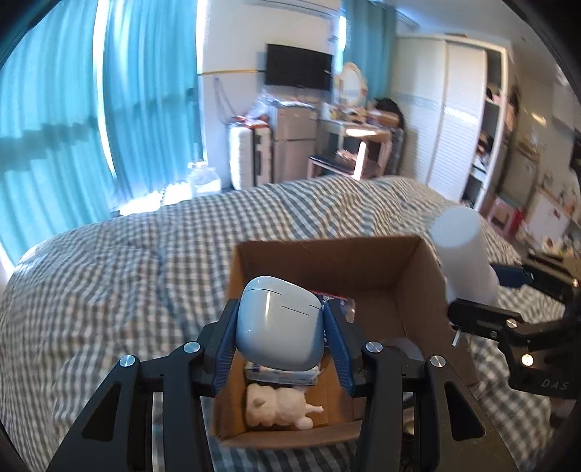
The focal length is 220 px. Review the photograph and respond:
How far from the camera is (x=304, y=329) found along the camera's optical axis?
102 millimetres

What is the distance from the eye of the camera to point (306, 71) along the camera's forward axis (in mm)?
1654

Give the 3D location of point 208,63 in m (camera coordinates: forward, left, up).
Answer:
(1.363, 0.642, 1.612)

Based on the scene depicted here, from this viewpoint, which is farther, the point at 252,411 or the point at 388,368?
the point at 252,411

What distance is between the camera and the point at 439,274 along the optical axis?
19.4 cm

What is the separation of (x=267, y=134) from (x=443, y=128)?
1.952m

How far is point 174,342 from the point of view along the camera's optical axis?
23.7 cm

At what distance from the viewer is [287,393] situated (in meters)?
0.190

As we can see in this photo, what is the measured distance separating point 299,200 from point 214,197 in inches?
7.72

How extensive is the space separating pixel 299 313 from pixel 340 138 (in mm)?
2080

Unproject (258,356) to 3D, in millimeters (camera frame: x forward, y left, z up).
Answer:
(92, 10, -48)

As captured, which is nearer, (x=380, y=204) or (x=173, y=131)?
(x=380, y=204)

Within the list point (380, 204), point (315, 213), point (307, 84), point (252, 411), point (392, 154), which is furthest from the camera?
point (392, 154)

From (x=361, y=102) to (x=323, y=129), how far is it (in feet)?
2.118

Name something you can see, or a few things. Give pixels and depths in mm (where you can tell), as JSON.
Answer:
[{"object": "small fridge", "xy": [292, 142], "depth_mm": 1783}, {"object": "stool", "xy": [332, 163], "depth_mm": 1522}, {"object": "open cardboard box", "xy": [406, 275], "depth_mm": 263}, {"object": "grey-and-white checked bedspread", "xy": [145, 261], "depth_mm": 344}, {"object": "bed stand blue curtains", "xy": [54, 120]}, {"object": "pale blue earbud case", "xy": [277, 326], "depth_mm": 97}]

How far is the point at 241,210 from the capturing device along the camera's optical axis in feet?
1.499

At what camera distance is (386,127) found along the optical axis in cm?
194.6

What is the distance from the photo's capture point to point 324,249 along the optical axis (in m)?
0.235
